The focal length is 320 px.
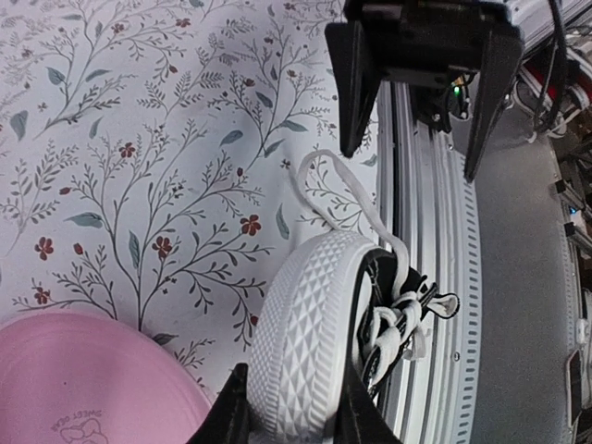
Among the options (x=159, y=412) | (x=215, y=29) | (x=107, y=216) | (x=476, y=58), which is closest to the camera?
(x=476, y=58)

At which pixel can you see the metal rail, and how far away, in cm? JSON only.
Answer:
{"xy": [466, 305], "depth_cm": 32.2}

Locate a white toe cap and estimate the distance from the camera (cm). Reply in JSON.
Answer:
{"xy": [301, 351], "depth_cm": 6.9}

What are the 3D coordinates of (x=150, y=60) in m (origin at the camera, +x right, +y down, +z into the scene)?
(-0.144, -0.158, 0.269)

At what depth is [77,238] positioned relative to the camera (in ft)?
0.652

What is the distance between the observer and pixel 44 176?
20.0cm

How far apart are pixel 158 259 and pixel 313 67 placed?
27.7 cm

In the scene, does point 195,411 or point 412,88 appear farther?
point 412,88

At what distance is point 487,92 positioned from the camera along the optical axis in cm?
12.8

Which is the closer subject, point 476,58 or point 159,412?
point 476,58

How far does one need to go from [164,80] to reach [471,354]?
1.454 ft

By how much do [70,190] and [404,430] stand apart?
0.367 metres

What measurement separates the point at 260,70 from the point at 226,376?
11.65 inches

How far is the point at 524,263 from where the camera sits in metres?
0.403

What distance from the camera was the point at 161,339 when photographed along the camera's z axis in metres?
0.202

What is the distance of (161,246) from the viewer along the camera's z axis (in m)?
0.224

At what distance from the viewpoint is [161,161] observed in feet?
0.799

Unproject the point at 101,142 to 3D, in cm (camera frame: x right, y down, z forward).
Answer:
(-16.1, -6.3, 22.7)

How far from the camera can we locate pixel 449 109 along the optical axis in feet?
1.404
